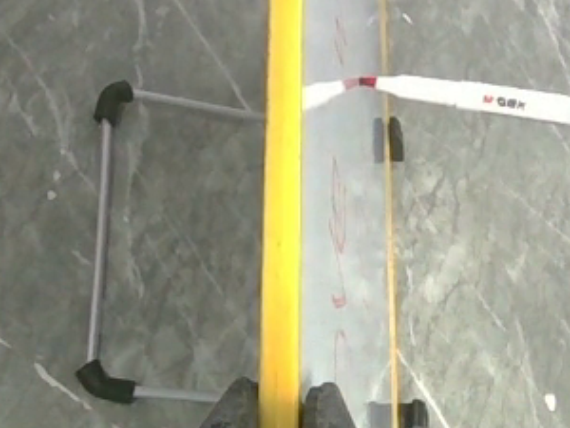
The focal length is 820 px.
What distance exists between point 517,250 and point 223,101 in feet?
0.685

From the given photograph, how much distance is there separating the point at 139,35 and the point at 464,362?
0.824 ft

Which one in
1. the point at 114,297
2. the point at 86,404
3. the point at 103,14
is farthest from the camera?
the point at 103,14

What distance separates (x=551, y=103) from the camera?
28.5cm

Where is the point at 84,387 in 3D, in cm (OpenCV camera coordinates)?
(-8.7, 7.5, 35.4)

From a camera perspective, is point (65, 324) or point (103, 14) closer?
point (65, 324)

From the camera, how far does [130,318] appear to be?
1.238 ft

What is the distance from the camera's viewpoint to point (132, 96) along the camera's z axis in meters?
0.425

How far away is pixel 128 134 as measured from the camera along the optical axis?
41.7 centimetres

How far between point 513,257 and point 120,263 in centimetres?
25.4

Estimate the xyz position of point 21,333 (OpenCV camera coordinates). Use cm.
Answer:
(-11.2, 5.2, 35.1)

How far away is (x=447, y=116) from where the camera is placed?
53.3 cm

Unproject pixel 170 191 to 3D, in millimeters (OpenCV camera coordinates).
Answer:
(-56, -10, 415)

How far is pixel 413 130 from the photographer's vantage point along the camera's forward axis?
51.4cm

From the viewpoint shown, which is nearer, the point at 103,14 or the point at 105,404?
the point at 105,404

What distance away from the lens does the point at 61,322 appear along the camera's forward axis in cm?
36.2

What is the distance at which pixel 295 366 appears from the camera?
0.127 meters

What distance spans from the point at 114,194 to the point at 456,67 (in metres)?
0.269

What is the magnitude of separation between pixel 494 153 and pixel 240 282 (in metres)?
0.221

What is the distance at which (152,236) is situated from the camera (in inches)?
15.72

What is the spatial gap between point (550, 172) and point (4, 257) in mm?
368

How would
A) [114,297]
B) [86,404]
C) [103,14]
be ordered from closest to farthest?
[86,404] → [114,297] → [103,14]
